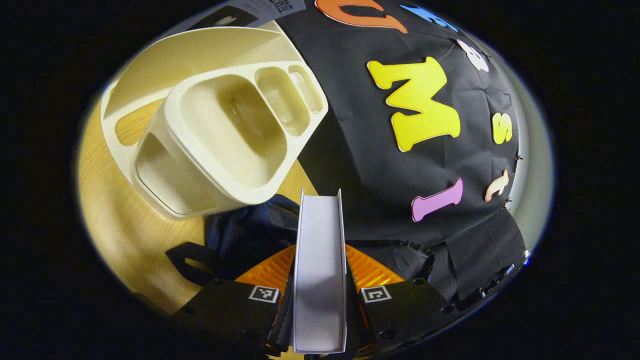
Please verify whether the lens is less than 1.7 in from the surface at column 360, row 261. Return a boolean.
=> False
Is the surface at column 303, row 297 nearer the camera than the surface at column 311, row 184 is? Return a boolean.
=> True
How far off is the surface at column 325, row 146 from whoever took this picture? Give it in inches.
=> 18.6 in
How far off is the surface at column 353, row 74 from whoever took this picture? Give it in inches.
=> 13.1 in
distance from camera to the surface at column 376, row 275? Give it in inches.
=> 3.2 in
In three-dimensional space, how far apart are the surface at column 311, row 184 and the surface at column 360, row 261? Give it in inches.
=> 18.7 in
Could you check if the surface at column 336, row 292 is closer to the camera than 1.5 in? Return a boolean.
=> False
